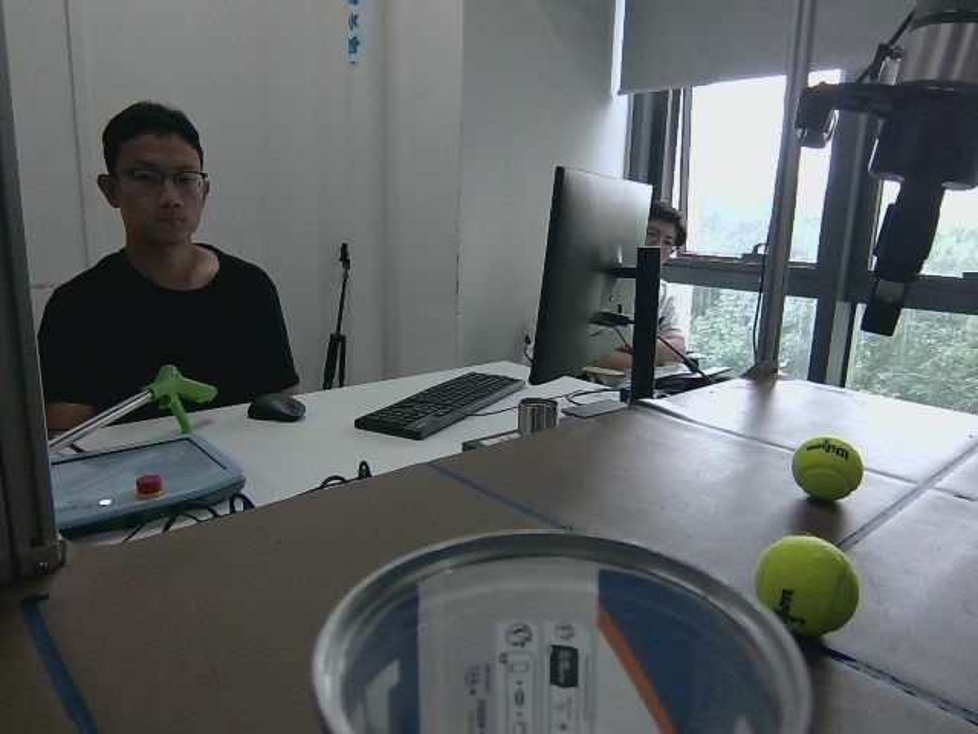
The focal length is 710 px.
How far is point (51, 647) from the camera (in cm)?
45.8
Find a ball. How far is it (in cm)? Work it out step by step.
Position in the image: (806, 580)
Edge pixels: (778, 614), (841, 551)
Span in pixels = sqrt((841 - 778)^2 + (614 - 551)^2) = 89 px
Actual span: about 6.1 cm
Depth = focal length * actual span / span in pixels = 710 * 6.1 / 89 = 48.7 cm
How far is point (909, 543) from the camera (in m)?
0.651
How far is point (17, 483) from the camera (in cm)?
51.6
